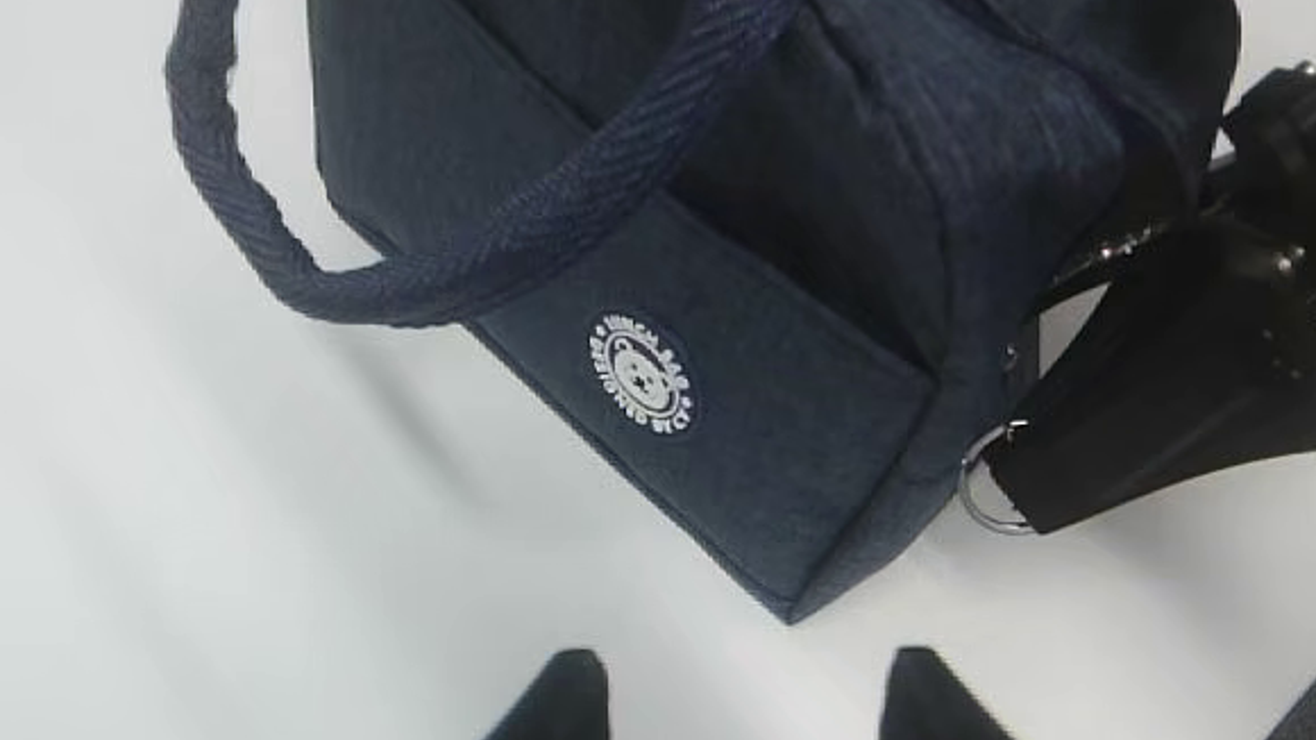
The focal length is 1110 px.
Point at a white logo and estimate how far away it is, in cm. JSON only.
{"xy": [638, 368], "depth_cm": 27.9}
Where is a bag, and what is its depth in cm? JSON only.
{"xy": [768, 287], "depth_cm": 23.4}
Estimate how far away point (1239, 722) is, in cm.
34.8
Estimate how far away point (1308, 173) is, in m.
0.22
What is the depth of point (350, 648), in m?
0.33
